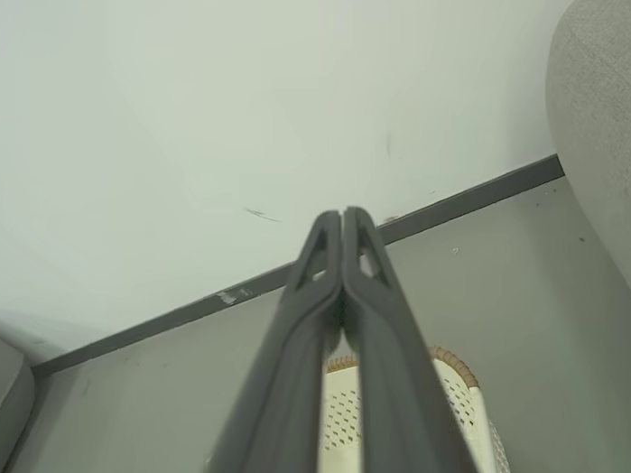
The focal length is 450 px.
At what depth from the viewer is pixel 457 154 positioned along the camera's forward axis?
65.6cm

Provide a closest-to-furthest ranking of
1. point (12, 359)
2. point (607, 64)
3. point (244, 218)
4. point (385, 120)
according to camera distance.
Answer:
point (607, 64)
point (385, 120)
point (244, 218)
point (12, 359)

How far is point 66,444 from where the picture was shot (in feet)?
3.137

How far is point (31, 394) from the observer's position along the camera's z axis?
1094 mm

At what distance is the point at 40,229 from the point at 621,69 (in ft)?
2.964

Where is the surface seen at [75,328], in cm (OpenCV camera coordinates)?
(-55.8, 21.4, 106.9)

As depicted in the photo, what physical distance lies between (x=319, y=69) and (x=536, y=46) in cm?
26.9

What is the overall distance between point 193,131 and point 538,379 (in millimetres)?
553

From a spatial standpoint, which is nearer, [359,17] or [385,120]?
[359,17]

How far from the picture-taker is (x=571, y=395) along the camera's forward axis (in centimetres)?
48.7

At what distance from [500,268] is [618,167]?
35.5cm

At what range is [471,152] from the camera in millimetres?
650

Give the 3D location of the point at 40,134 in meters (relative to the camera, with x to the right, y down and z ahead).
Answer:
(-0.419, -0.156, 0.679)

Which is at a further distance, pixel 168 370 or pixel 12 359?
pixel 12 359

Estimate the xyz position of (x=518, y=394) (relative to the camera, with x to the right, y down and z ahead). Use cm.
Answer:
(23.1, 17.8, 51.8)

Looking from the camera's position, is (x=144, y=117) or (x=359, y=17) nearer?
(x=359, y=17)

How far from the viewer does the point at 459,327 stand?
618 mm

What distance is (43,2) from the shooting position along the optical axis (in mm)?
534

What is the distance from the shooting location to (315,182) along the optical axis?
0.711m

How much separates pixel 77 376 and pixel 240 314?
0.513 meters

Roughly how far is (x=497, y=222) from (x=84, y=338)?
96.2cm

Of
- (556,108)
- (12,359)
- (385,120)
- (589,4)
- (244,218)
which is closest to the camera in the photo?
(589,4)

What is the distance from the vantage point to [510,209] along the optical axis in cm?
69.3
